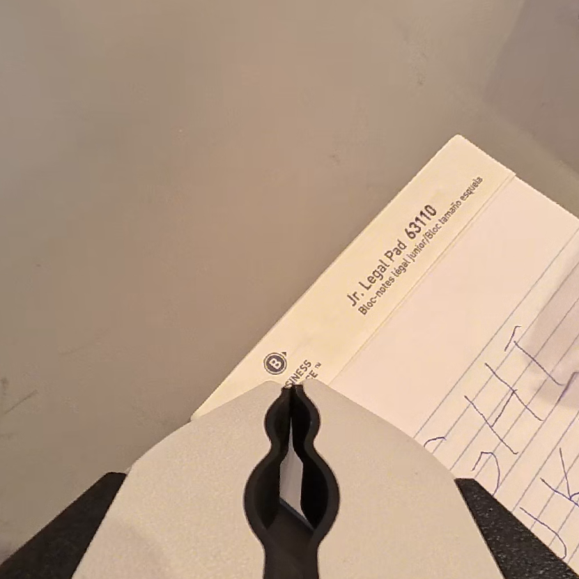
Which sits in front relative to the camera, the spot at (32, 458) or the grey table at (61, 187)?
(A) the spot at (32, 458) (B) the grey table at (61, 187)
A
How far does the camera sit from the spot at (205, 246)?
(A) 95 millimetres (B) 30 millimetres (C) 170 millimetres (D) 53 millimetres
C
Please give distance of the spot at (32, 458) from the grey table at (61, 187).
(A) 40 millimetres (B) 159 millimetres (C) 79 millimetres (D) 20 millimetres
C
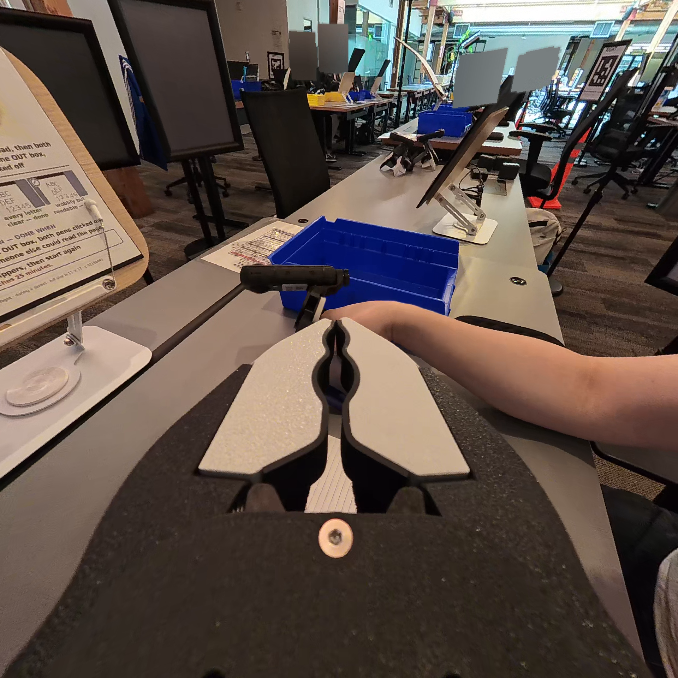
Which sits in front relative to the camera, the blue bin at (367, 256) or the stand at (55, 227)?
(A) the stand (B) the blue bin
A
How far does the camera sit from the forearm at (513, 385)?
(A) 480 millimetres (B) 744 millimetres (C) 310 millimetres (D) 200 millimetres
C
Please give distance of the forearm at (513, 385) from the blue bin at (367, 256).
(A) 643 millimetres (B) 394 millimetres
B
